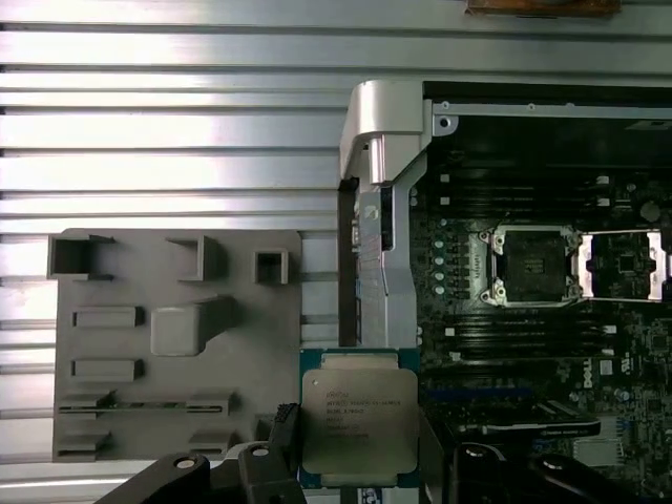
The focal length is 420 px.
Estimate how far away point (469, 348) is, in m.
0.375
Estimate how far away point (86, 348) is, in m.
0.371
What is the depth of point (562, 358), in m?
0.381
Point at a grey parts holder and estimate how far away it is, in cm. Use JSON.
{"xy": [179, 322], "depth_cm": 24.1}
